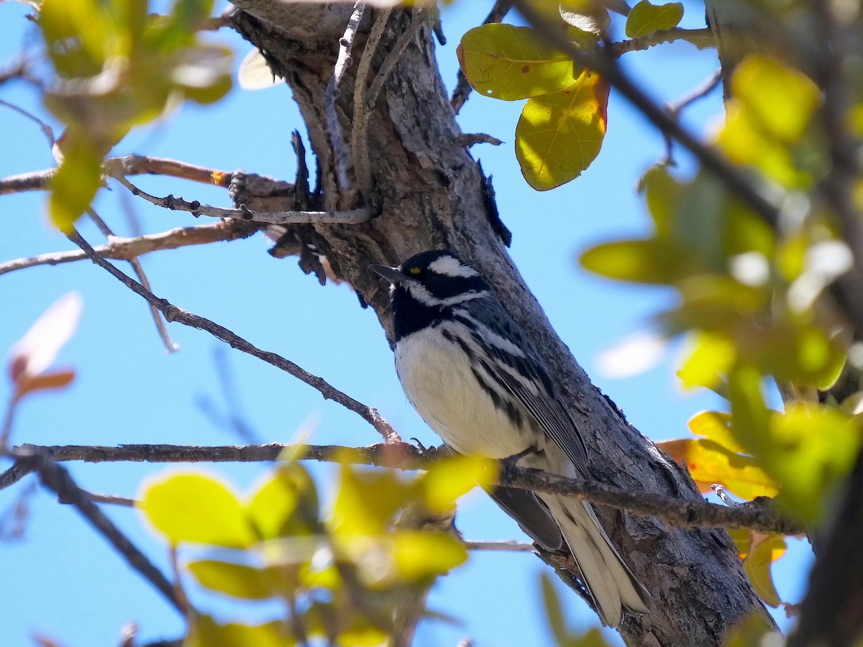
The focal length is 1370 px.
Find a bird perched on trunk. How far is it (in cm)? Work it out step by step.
Pixel: (500, 410)
Edge pixels: (405, 260), (638, 612)
Size in pixels = √((638 − 405)² + (612 − 260)²) = 422 px
True size ≈ 12.9 cm
Depth = focal length × true size ÷ size in pixels = 1370 × 12.9 ÷ 422 = 41.9 cm
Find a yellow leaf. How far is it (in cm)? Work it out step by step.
Pixel: (720, 467)
Edge pixels: (656, 443), (777, 492)
Size in pixels = √((777 − 656)² + (492 − 443)²) = 131 px
True size ≈ 3.0 cm
Depth = focal length × true size ÷ size in pixels = 1370 × 3.0 ÷ 131 = 31.4 cm
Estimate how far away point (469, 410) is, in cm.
42.0
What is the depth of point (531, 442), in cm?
42.7
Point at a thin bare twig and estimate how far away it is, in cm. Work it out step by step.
Pixel: (242, 343)
Edge pixels: (69, 237), (398, 436)
Size in pixels = √((398 − 69)² + (436 − 237)²) = 385 px
True size ≈ 9.6 cm
Depth = focal length × true size ÷ size in pixels = 1370 × 9.6 ÷ 385 = 34.2 cm
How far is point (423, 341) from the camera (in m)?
0.420
